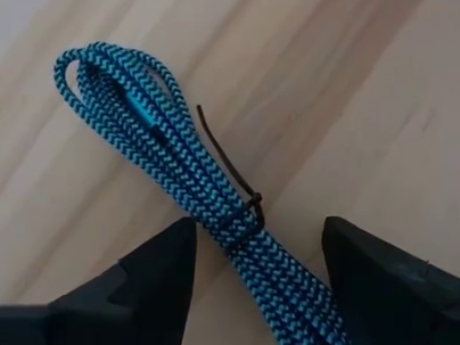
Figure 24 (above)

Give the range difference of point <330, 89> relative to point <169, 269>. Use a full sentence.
Point <330, 89> sits deeper in the scene than point <169, 269>, by 2.7 centimeters.
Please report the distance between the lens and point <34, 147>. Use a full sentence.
Point <34, 147> sits 11.2 centimeters from the camera.
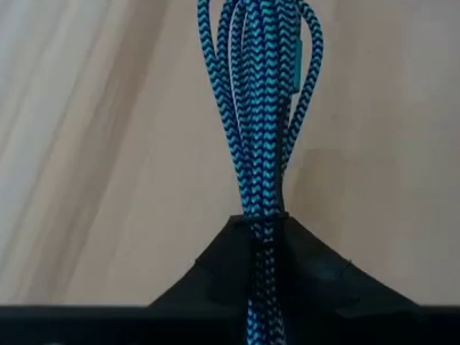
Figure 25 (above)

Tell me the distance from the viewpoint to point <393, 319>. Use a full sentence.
The camera's distance to point <393, 319> comes out to 4.3 centimeters.
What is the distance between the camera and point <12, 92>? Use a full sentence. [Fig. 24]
Point <12, 92> appears at a camera distance of 11.6 centimeters.
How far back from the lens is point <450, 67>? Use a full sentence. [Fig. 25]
Point <450, 67> sits 18.7 centimeters from the camera.
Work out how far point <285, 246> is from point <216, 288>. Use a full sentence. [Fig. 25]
The distance of point <285, 246> from point <216, 288> is about 2.7 centimeters.
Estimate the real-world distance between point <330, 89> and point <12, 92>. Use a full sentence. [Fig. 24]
Point <12, 92> lies at a distance from point <330, 89> of about 9.8 centimeters.
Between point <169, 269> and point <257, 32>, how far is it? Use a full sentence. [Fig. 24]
The distance separating point <257, 32> and point <169, 269> is roughly 7.2 centimeters.
